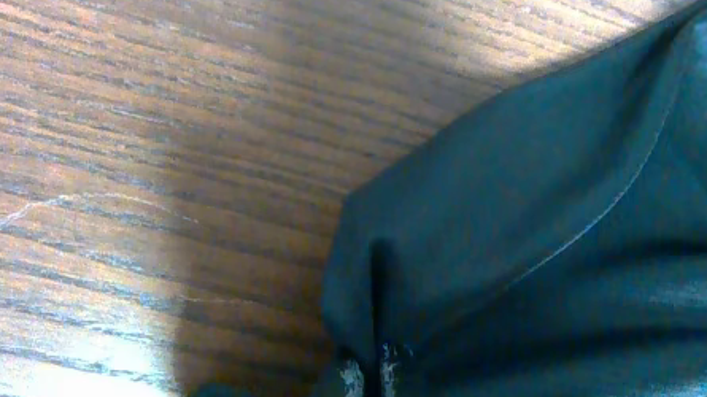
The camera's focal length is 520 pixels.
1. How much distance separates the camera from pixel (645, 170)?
It's about 177 mm away.
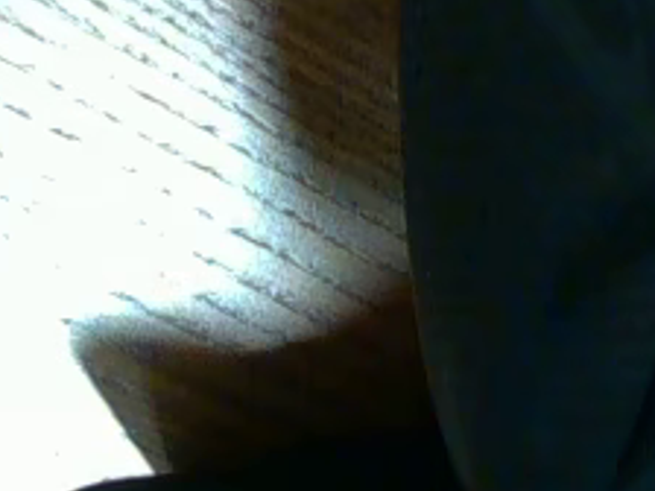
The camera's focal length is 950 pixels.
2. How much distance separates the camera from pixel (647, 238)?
It's about 133 mm away.
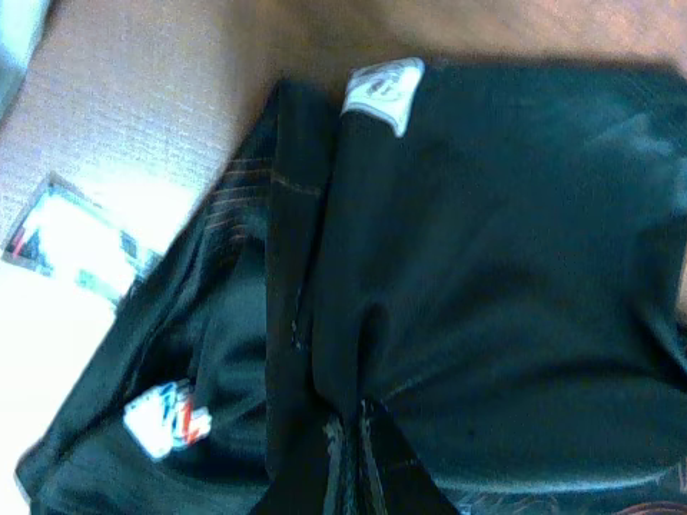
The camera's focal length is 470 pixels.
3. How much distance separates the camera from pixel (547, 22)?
It's about 179 mm away.
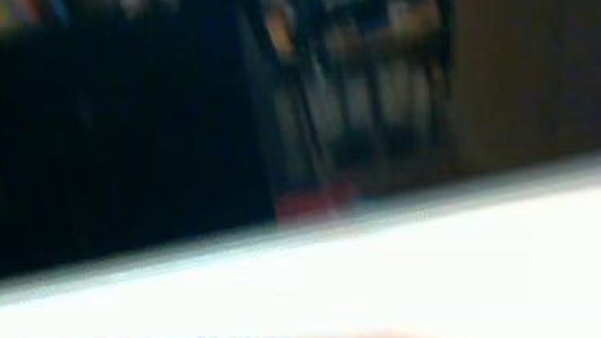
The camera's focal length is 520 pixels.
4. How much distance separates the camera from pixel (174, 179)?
It's about 449 mm away.
